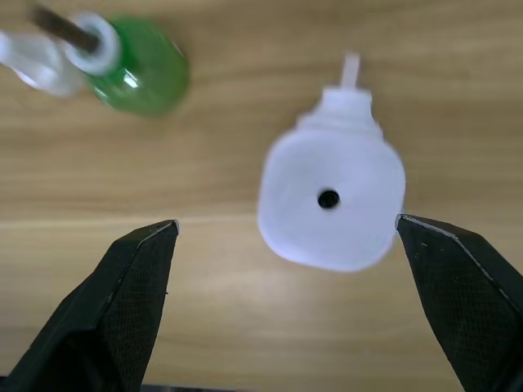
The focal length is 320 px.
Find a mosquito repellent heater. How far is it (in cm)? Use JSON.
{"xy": [331, 207], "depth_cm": 13.0}
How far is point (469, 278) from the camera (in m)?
0.07
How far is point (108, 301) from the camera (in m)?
0.06
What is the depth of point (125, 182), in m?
0.18
